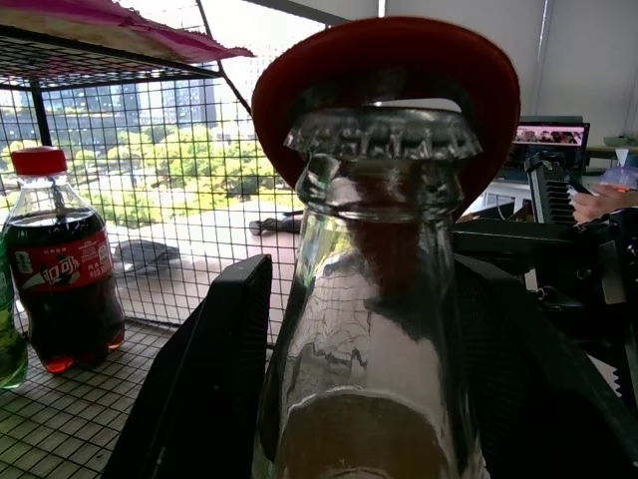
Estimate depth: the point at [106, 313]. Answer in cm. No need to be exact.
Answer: 29cm.
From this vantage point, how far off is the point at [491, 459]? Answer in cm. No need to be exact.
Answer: Depth: 7cm.
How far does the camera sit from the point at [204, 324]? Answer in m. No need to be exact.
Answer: Maybe 0.07m.
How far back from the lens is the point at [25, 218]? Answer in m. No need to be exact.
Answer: Depth: 0.25m.
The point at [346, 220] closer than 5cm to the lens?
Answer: No.
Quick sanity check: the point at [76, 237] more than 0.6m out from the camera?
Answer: No.
